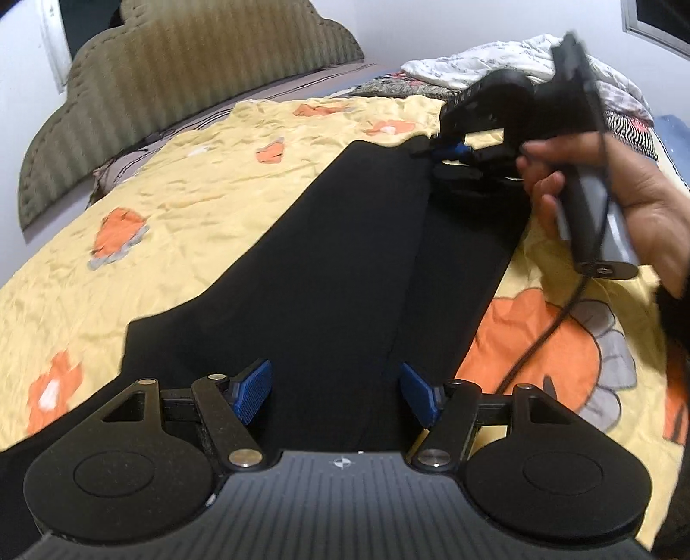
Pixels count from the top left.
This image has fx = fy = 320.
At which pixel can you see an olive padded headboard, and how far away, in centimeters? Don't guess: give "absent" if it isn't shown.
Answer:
[173, 86], 102.4 centimeters
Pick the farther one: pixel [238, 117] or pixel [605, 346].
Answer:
pixel [238, 117]
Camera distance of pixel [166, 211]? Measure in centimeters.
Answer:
roughly 38.7 centimeters
